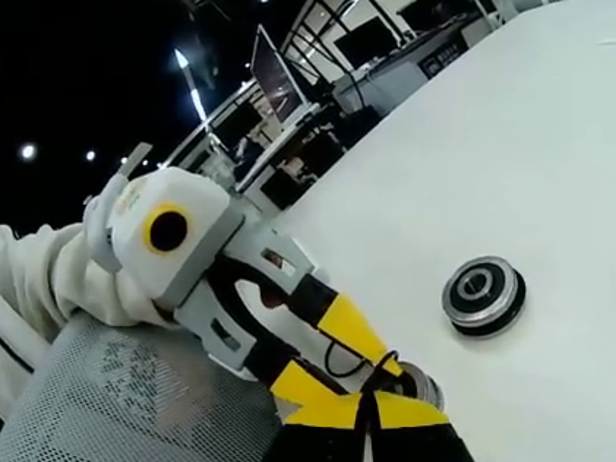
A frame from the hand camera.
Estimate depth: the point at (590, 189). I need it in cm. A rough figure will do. Somewhere near 13 centimeters.
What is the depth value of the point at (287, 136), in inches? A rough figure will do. About 26 inches.
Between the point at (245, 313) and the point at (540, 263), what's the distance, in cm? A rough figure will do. Looks like 17 centimeters.
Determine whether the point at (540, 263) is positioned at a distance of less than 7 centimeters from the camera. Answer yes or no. no
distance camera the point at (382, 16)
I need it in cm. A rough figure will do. It's roughly 335 centimeters from the lens.
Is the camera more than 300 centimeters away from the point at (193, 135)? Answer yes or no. yes
